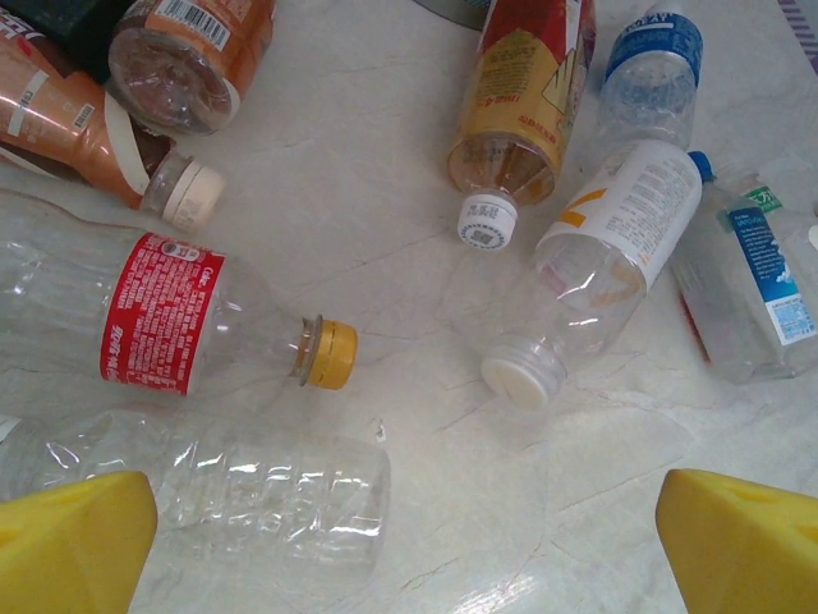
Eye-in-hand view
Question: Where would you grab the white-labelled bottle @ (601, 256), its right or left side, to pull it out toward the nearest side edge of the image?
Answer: Right

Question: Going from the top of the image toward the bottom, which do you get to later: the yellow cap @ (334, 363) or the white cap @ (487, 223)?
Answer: The yellow cap

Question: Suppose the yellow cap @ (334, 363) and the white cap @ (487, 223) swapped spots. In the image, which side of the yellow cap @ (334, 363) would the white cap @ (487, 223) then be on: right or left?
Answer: Left

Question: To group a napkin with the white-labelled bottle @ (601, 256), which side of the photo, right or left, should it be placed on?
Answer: Right

